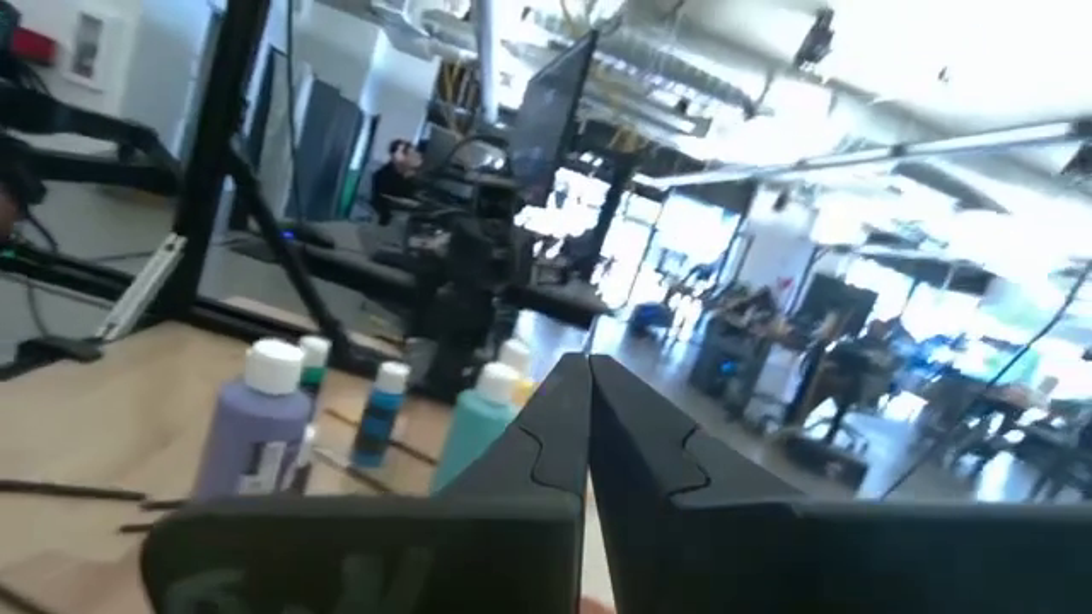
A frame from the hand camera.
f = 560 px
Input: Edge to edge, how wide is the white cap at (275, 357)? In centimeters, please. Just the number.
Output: 2.8
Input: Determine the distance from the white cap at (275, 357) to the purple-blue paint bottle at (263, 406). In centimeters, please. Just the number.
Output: 2.7
